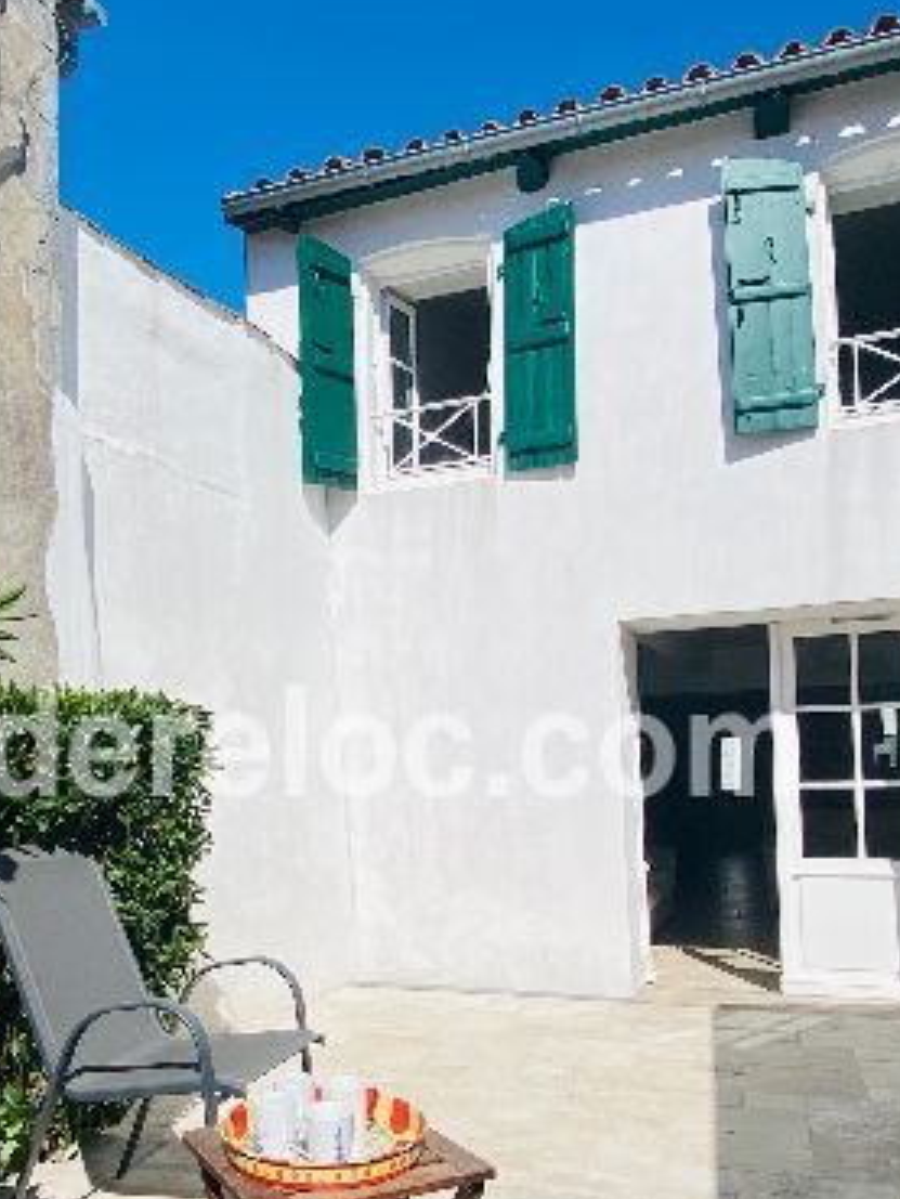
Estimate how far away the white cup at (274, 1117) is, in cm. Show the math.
Edge pixels: (274, 1075), (274, 1159)
Real size ≈ 17.3 cm
Size in the image = 1159 - 1075 = 84 px
Focal length ≈ 1140 px
Depth = focal length × real size / size in the image = 1140 × 17.3 / 84 = 234.8 cm
